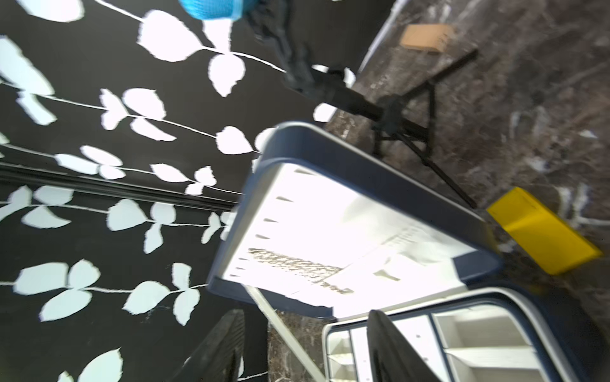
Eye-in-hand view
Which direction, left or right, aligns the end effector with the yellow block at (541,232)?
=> Right.
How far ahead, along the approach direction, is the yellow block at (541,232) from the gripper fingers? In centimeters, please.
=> 7.1 cm.
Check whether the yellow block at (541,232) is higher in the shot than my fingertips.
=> Yes.
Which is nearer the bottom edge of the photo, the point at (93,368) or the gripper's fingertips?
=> The point at (93,368).
